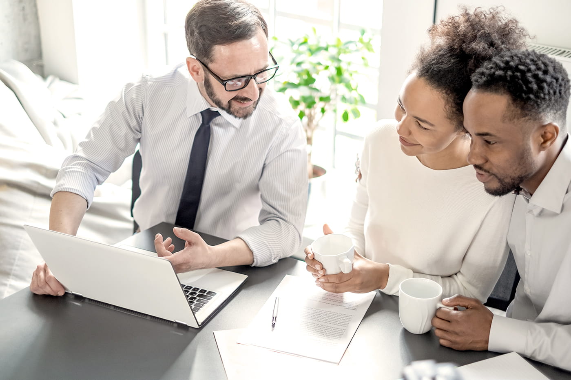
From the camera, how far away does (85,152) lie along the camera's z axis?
1.67m

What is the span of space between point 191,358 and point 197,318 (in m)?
0.11

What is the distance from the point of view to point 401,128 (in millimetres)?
1310

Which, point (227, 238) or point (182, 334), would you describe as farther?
point (227, 238)

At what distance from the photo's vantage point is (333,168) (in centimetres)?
273

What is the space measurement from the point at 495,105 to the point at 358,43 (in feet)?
4.39

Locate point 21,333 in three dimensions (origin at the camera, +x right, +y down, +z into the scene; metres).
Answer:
(-0.54, 0.29, 1.14)

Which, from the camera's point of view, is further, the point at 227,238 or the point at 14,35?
the point at 14,35

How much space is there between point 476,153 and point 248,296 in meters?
0.59

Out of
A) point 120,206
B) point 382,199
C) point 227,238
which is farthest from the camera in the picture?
point 120,206

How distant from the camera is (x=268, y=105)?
1.67 metres

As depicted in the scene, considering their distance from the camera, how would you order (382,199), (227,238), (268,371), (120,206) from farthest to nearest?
(120,206) > (227,238) > (382,199) > (268,371)

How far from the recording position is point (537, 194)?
3.80 feet

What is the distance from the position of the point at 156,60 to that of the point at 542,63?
234cm

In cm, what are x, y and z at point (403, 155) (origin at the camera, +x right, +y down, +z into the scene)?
(32, -9, 150)

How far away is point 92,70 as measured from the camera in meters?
2.80

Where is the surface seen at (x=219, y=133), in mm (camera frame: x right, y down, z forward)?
(-197, -167, 1650)

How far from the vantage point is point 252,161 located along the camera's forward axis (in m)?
1.64

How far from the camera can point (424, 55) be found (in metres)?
1.28

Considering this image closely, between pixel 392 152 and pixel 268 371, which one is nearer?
pixel 268 371

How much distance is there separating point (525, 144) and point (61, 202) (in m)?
1.20

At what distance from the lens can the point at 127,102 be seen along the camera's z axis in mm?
1699

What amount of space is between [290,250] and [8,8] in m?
1.93
